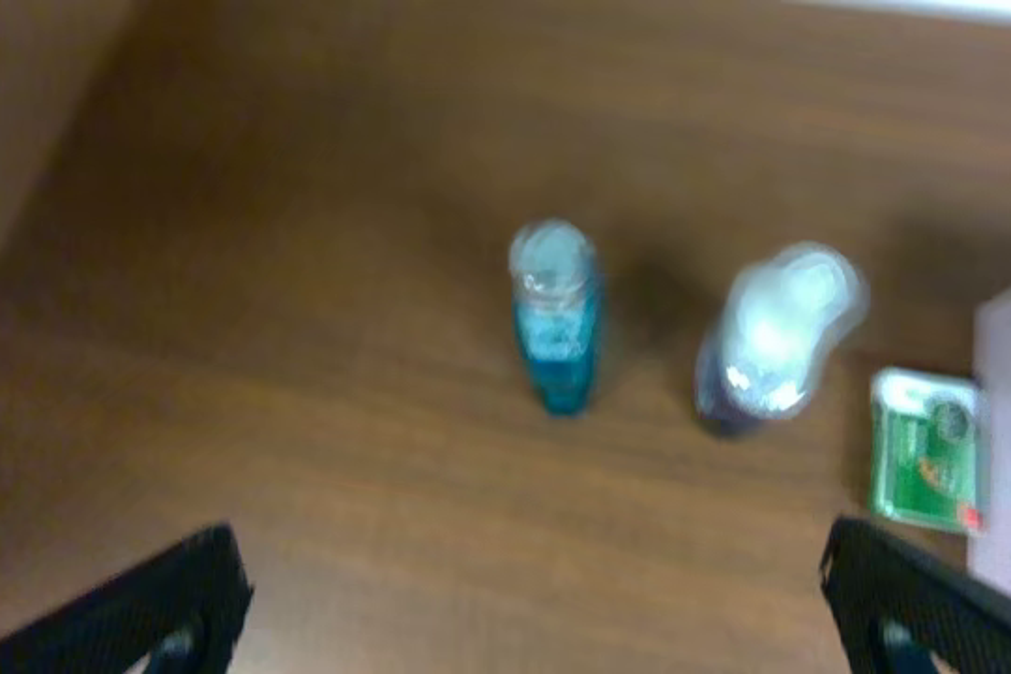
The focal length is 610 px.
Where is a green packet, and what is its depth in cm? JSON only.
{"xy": [925, 403], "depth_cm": 37.0}
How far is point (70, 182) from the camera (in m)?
0.506
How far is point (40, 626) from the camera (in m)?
0.063
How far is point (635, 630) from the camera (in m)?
0.367
